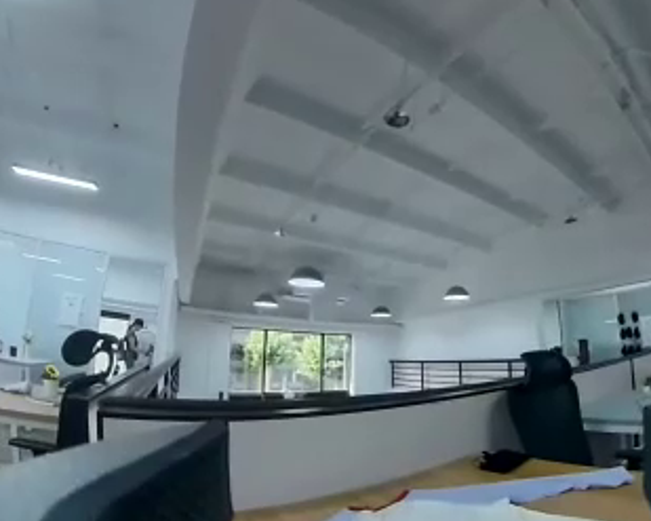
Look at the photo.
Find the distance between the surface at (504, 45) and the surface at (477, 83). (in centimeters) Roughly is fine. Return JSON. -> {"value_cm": 51}
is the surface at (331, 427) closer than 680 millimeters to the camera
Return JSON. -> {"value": false}
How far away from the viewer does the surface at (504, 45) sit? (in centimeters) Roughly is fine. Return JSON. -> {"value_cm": 213}
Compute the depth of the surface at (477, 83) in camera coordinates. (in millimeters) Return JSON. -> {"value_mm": 2620}
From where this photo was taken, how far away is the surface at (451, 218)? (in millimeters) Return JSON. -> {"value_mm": 5561}
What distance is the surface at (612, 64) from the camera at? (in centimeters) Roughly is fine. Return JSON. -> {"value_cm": 158}
